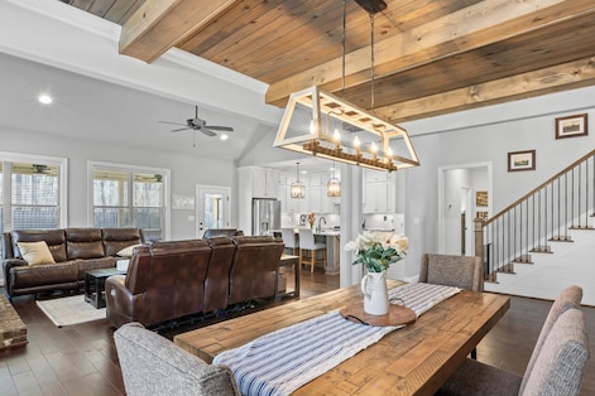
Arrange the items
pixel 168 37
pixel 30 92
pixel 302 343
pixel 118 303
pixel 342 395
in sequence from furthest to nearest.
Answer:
pixel 30 92
pixel 118 303
pixel 168 37
pixel 302 343
pixel 342 395

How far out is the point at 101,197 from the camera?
24.3 ft

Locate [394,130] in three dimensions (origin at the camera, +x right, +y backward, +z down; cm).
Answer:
(73, -256, -50)

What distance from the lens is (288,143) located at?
204 cm

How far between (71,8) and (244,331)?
7.65ft

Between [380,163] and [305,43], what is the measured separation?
3.64 ft

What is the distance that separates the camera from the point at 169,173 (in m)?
8.21

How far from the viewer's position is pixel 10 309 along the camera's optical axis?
403 cm

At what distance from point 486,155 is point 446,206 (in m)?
1.20

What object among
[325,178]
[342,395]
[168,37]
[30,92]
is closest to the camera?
[342,395]

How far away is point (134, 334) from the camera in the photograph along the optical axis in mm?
942

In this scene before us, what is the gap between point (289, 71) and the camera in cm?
328

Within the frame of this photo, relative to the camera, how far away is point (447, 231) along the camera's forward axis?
22.5 feet

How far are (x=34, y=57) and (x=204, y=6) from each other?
1.20 meters

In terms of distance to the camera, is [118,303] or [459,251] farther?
[459,251]

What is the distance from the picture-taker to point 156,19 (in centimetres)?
212

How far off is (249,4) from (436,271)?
2456 mm

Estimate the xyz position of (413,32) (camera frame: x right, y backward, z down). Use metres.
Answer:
(0.84, -2.47, -1.18)

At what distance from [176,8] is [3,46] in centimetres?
109

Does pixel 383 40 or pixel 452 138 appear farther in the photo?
pixel 452 138

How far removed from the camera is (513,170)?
616 cm

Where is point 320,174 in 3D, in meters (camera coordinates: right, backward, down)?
(0.63, -9.19, -0.61)

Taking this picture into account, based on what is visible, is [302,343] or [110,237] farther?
[110,237]
